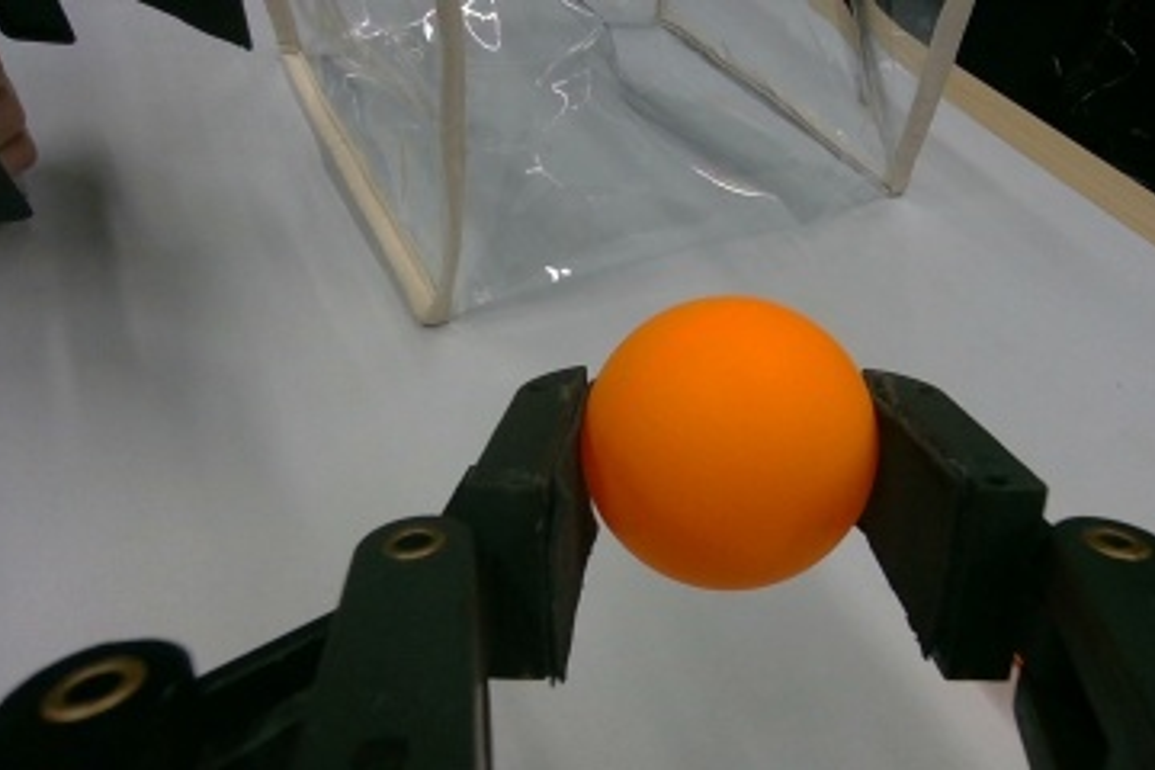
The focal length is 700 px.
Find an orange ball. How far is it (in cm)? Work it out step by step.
Position in the image: (729, 441)
Edges: (729, 299), (729, 588)
Size in the image = 588 − 299 = 289 px
Physical size ≈ 3.5 cm
Distance = focal length × physical size / size in the image = 700 × 3.5 / 289 = 8.5 cm
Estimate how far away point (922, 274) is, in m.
0.309
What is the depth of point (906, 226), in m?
0.331
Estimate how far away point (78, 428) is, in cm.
20.0
